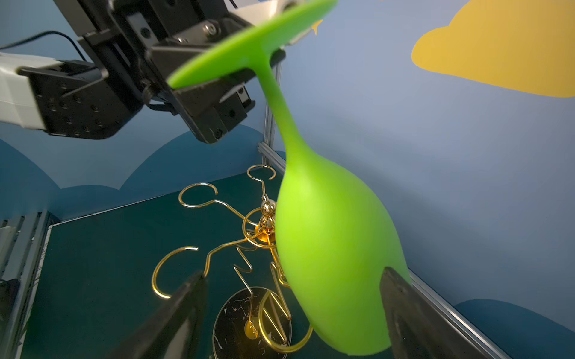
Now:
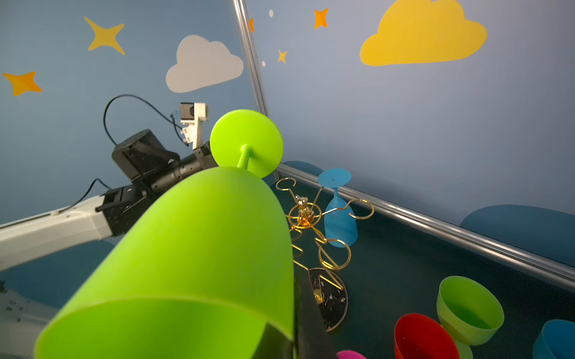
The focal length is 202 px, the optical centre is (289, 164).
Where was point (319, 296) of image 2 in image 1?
[255, 329]
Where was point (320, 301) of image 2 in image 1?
[254, 335]
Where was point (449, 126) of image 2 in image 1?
[495, 183]
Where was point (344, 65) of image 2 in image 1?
[386, 59]
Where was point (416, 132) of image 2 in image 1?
[446, 174]
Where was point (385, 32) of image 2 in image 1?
[459, 29]
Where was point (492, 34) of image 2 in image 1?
out of view
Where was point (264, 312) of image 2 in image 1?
moved
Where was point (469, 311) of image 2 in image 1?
out of view
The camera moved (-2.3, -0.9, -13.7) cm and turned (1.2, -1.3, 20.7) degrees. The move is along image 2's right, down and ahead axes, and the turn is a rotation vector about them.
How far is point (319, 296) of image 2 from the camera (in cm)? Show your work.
Same point in image 1: (255, 329)
Lens distortion: small, but non-square pixels can throw off triangulation
Estimated depth ≈ 53.4 cm
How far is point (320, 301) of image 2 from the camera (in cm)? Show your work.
Same point in image 1: (254, 335)
Lens distortion: small, but non-square pixels can throw off triangulation
Estimated depth ≈ 52.6 cm
